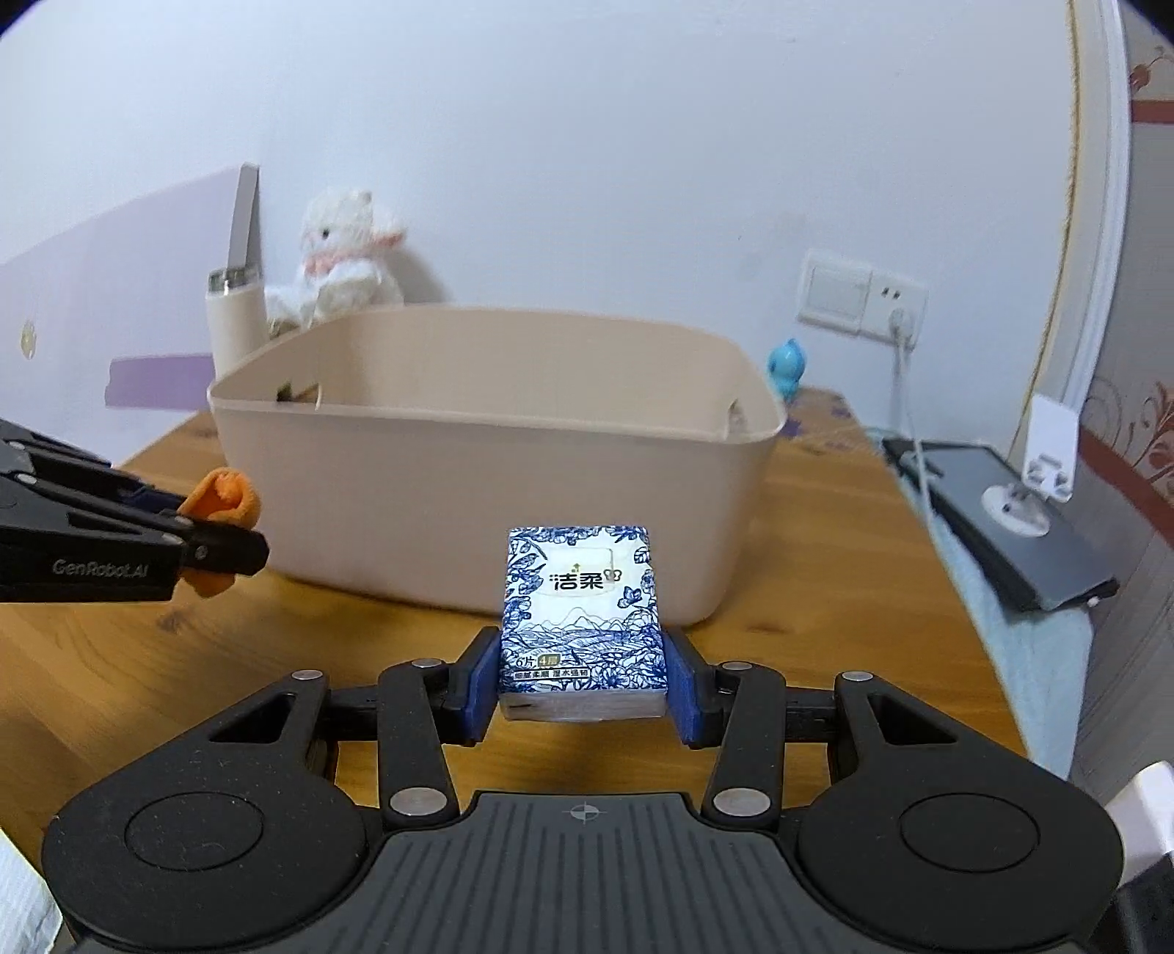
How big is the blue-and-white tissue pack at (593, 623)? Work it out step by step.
Physical span ≈ 4.1 cm
Edges: (502, 625), (659, 622)
Span in the image = √((659 - 502)² + (625 - 622)²) = 157 px
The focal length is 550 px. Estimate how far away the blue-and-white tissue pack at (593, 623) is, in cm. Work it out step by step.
Depth = focal length × physical span / span in the image = 550 × 4.1 / 157 = 14.4 cm
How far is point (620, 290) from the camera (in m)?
0.662
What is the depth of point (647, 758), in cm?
22.3
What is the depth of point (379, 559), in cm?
26.1
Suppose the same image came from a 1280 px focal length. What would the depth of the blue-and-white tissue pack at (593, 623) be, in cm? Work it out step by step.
Depth = focal length × physical span / span in the image = 1280 × 4.1 / 157 = 33.4 cm
